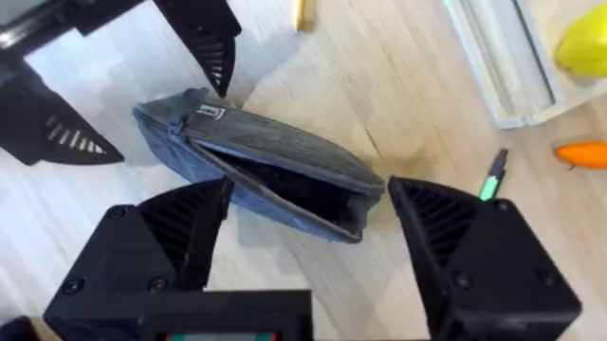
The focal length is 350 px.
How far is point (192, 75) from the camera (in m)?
0.371
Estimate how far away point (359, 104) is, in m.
0.375
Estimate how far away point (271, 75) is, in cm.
37.3
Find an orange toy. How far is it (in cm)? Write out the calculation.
Location: (583, 154)
Opposite edges: (580, 142), (580, 166)
Size in the image = 166 - 142 = 24 px
True size ≈ 2.5 cm
Depth = focal length · true size / size in the image = 350 · 2.5 / 24 = 36.5 cm
